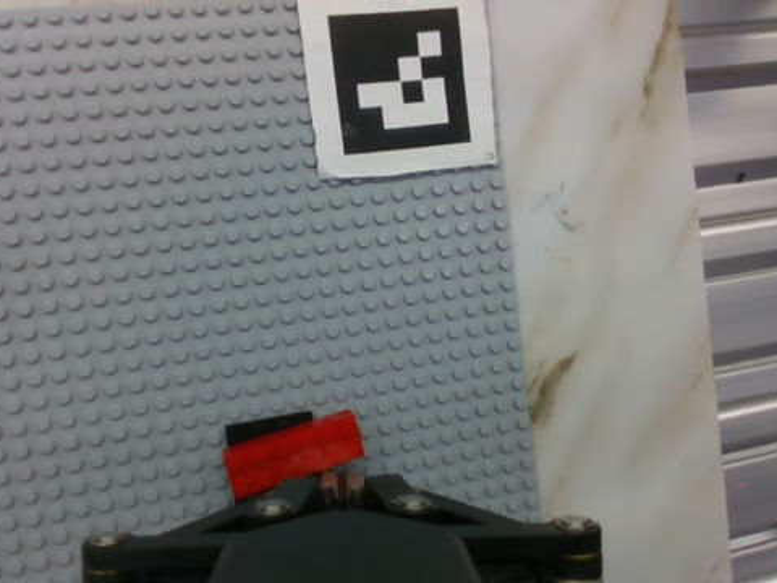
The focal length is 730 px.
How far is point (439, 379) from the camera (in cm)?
28.5
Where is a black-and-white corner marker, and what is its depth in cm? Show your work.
Position in the image: (395, 62)
Edges: (310, 90), (489, 79)
Size in pixels = √((489 - 310)² + (90 - 79)²) = 179 px
Physical size ≈ 7.0 cm
Depth = focal length × physical size / size in pixels = 730 × 7.0 / 179 = 28.5 cm
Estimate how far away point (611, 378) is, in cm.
30.4
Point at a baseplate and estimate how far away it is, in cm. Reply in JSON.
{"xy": [118, 290], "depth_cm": 25.6}
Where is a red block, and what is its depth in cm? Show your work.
Position in the image: (316, 446)
Edges: (229, 475), (358, 433)
Size in pixels = √((358 - 229)² + (475 - 433)²) = 136 px
Physical size ≈ 4.8 cm
Depth = focal length × physical size / size in pixels = 730 × 4.8 / 136 = 25.8 cm
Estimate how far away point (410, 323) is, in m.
0.28
